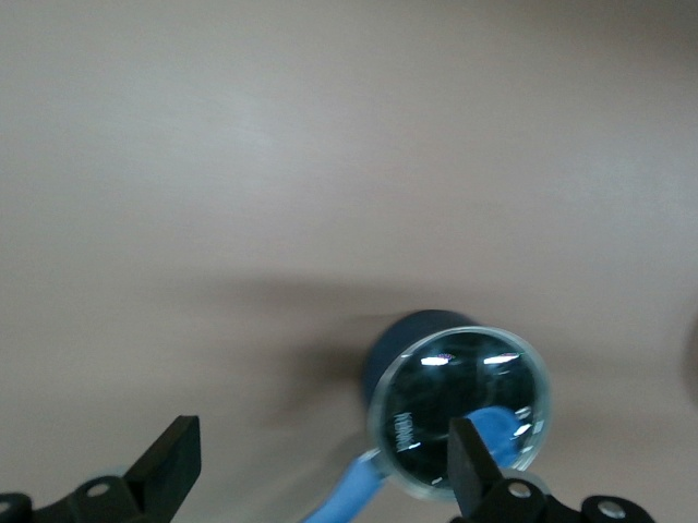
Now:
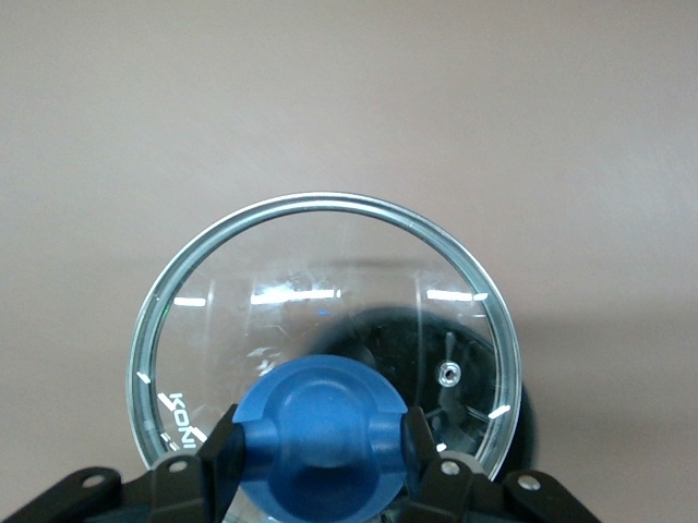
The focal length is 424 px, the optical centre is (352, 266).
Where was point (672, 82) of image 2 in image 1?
[654, 155]
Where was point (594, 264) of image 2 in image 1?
[585, 280]
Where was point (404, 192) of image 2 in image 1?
[461, 218]
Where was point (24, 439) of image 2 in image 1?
[151, 387]
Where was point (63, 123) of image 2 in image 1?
[203, 138]
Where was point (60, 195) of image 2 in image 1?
[195, 197]
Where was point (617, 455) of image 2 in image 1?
[580, 414]
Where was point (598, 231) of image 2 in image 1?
[590, 257]
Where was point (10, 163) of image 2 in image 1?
[156, 167]
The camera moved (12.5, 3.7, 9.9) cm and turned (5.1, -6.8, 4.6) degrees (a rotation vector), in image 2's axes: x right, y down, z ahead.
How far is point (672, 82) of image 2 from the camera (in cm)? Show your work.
Match in image 1: (654, 155)
Lens distortion: small
Without the rotation = (654, 155) rotated by (-5.1, 6.8, -4.6) degrees = (719, 158)
Disparity in y = 158 − 82 = 76 px
Pixels from centre = 158 − 266 = -108 px
Depth = (focal length × move down − pixels from centre × move ahead) ÷ disparity = (424 × 3.7 − (-108) × 9.9) ÷ 76 = (1568.8 − (-1069.2)) ÷ 76 = 2638 ÷ 76 = 34.7 cm
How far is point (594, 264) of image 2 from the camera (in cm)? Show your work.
Match in image 1: (585, 280)
Lens distortion: small
Without the rotation = (585, 280) rotated by (-5.1, 6.8, -4.6) degrees = (659, 298)
Disparity in x = 659 − 594 = 65 px
Pixels from centre = 659 − 352 = 307 px
Depth = (focal length × move right − pixels from centre × move ahead) ÷ disparity = (424 × 12.5 − 307 × 9.9) ÷ 65 = (5300 − 3039.3) ÷ 65 = 2260.7 ÷ 65 = 34.8 cm
